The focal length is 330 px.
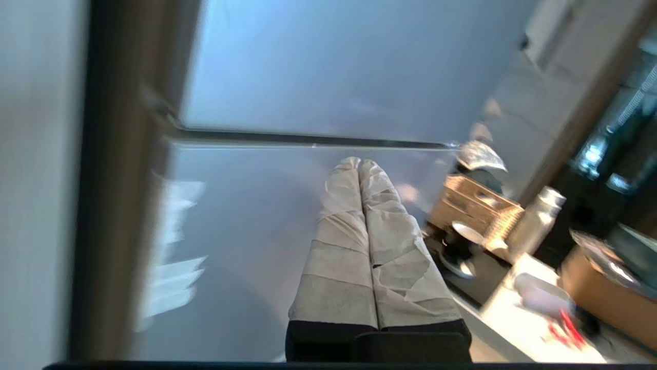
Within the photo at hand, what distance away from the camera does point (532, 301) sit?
82.5 centimetres

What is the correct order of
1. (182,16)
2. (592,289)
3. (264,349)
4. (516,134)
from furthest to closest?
(516,134) > (592,289) > (264,349) > (182,16)

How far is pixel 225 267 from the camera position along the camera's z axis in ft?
1.105

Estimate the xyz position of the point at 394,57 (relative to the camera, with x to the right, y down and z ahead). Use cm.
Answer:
(7.3, -14.4, 36.4)

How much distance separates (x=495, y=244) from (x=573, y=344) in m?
0.379

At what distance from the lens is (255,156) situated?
0.960ft

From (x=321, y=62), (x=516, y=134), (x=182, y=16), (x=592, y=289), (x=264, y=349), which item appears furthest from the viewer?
(x=516, y=134)

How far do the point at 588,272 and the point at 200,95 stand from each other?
3.421ft

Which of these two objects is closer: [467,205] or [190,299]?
[190,299]

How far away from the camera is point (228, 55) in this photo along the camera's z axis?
0.234 meters

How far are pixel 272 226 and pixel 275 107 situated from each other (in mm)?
130

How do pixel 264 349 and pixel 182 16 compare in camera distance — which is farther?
pixel 264 349

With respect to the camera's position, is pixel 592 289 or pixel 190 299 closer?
pixel 190 299

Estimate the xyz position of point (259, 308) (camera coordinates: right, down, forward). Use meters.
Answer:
(-0.085, 0.147, 0.415)

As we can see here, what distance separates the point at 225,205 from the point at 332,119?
0.138m

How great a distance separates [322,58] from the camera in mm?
295

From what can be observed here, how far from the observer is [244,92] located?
0.257 meters

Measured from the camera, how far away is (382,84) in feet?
1.221

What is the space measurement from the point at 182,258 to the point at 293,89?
0.577 feet

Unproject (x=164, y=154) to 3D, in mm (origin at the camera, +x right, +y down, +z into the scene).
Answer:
(-118, -25, 241)

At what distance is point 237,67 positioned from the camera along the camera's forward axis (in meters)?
0.243

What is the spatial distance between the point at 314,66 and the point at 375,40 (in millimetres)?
79

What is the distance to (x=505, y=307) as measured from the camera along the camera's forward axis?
2.630 ft
